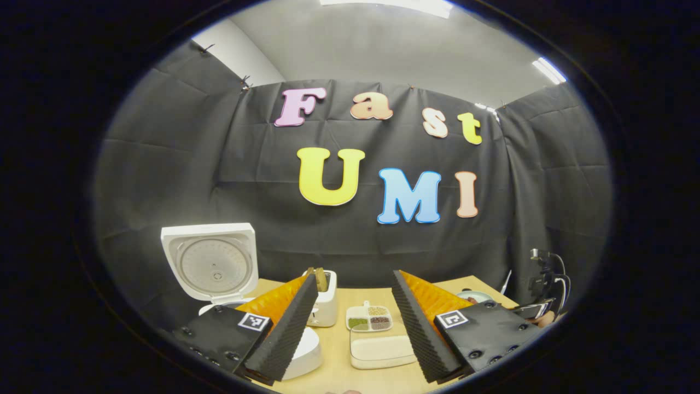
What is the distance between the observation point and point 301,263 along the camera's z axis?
2.812ft

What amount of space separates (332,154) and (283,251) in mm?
656

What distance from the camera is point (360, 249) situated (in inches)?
35.01

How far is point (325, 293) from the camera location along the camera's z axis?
0.507 meters

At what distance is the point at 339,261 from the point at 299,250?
0.223 m

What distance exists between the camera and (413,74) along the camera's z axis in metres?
1.673

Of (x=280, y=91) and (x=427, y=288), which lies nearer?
(x=427, y=288)

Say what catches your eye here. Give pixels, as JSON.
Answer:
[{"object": "rice container", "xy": [383, 350]}, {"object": "open rice cooker", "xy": [309, 350]}]

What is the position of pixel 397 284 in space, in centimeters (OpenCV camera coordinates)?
(3.9, 8.1, 12.7)

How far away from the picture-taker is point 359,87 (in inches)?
36.54

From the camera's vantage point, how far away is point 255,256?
1.360 ft

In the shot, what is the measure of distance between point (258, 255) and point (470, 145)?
1.528 metres

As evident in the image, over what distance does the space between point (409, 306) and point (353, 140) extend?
3.099ft

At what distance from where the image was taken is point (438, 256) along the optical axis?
2.913 feet

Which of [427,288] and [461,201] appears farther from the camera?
[461,201]

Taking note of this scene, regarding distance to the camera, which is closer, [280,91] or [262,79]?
[280,91]

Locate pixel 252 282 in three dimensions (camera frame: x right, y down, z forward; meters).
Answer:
(-0.301, 0.284, 0.414)

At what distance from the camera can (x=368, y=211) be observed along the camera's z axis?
2.968 feet
